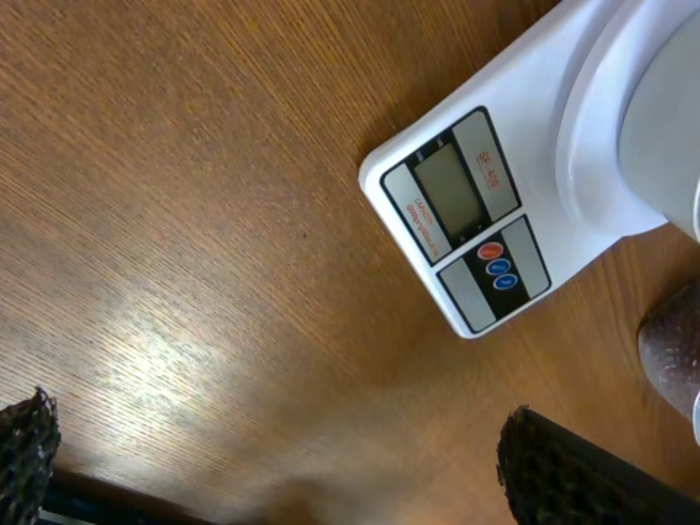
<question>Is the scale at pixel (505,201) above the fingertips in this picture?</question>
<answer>yes</answer>
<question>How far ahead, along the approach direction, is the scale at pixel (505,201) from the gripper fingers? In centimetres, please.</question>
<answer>15.8</answer>
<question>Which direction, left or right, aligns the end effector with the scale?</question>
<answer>right</answer>
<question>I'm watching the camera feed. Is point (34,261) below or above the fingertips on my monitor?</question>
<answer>above</answer>
